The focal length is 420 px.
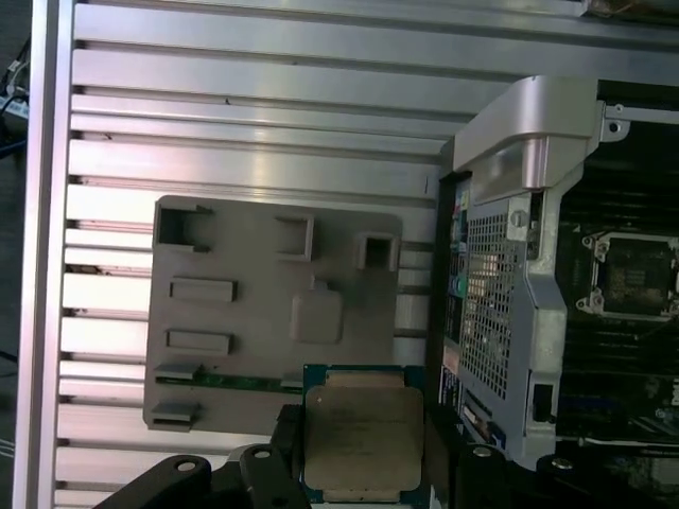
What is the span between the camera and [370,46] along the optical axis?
0.375 metres

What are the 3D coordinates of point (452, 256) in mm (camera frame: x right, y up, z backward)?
(98, 4, -358)

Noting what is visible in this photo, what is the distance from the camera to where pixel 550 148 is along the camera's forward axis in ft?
0.706

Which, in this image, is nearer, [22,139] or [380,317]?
[380,317]

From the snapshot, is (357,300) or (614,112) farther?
(357,300)

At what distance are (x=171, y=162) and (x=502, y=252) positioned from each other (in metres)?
0.286

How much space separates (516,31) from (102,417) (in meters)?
0.516

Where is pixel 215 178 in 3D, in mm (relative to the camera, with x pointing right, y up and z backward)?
(-109, 73, -375)

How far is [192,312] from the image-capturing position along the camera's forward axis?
0.368 meters

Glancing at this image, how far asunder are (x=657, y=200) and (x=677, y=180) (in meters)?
0.025

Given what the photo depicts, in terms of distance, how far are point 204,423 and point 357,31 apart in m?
0.378

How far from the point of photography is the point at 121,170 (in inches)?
14.63

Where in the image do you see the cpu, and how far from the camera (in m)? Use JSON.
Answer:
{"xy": [362, 435], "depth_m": 0.151}

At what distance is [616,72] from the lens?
385 mm

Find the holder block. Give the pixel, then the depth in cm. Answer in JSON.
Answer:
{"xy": [255, 351], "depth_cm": 37.4}

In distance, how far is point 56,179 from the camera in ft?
1.213

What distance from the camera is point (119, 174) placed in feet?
1.219

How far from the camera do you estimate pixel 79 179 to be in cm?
37.4

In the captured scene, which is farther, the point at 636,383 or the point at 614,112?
the point at 636,383
